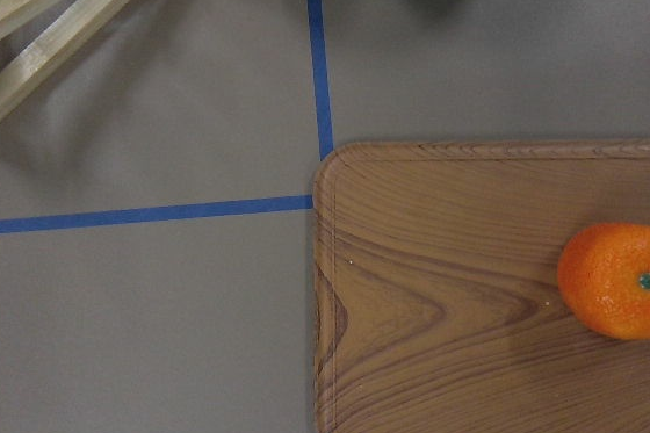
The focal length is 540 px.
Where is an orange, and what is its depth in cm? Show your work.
Pixel: (622, 273)
Edges: (622, 223), (622, 338)
Size in the image = 338 - 223 = 115 px
Physical size ~ 6.6 cm
Depth = focal length * physical size / size in the image = 540 * 6.6 / 115 = 31.0 cm
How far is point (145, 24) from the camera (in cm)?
38.8
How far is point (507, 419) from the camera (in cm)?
34.9
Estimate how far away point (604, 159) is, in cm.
36.0
